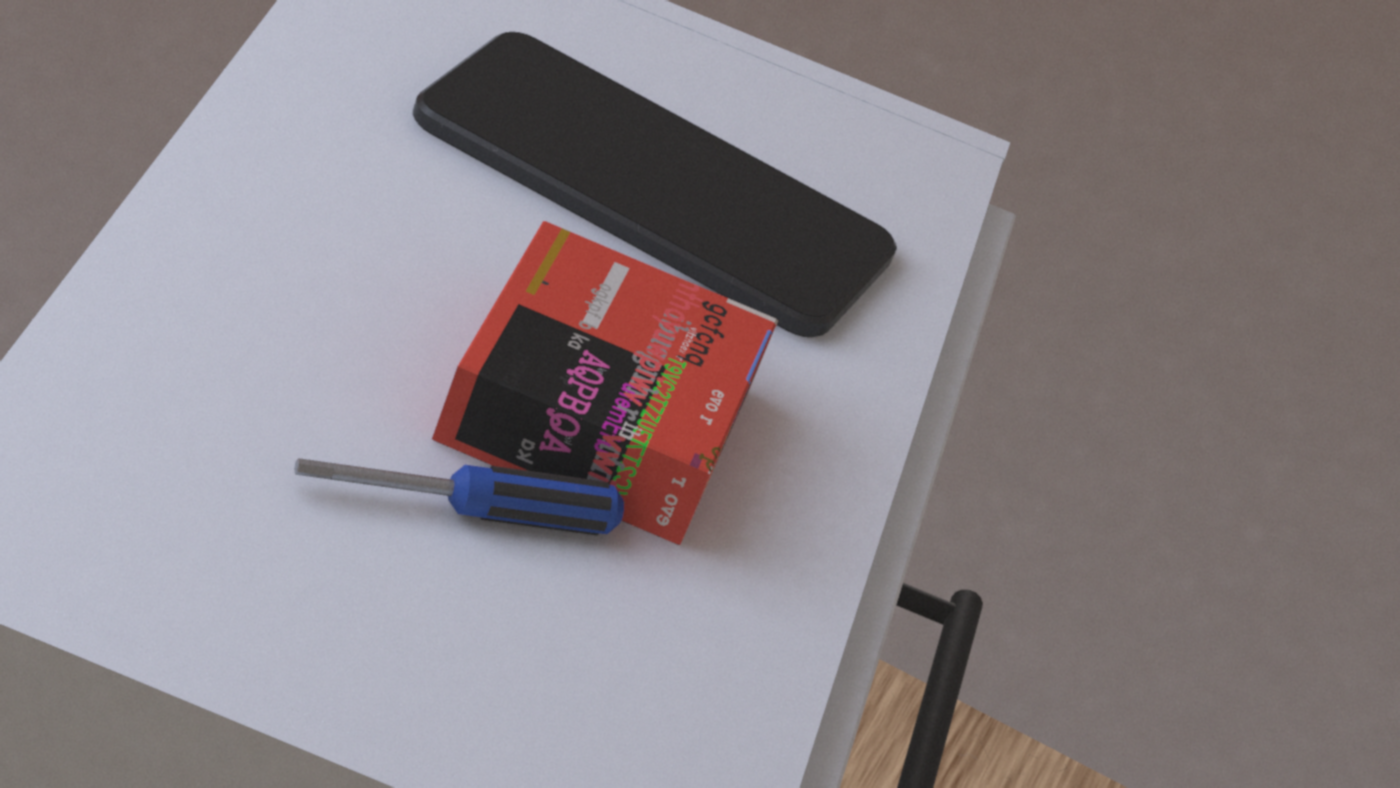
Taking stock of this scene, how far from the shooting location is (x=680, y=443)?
0.982m

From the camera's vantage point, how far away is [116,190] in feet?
10.845

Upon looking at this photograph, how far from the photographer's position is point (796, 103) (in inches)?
47.78

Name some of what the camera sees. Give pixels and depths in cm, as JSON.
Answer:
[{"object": "screwdriver", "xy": [499, 494], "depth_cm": 96.5}, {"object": "box", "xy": [606, 377], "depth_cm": 99.6}]

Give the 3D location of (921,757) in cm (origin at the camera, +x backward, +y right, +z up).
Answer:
(-108.0, 6.8, -11.2)

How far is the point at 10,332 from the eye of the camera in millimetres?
3083

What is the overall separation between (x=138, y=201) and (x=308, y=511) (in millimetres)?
140

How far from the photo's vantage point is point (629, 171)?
3.697ft

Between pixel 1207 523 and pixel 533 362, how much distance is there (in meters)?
2.529

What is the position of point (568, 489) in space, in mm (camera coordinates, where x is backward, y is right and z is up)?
(-973, -37, -27)

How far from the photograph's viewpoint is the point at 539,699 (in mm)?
920

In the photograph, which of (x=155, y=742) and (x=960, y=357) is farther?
(x=960, y=357)

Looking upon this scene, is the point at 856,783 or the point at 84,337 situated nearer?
the point at 84,337

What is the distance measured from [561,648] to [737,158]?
0.265m

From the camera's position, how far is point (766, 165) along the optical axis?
1158mm

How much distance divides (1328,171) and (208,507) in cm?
332.3

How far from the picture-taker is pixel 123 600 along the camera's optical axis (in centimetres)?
89.9
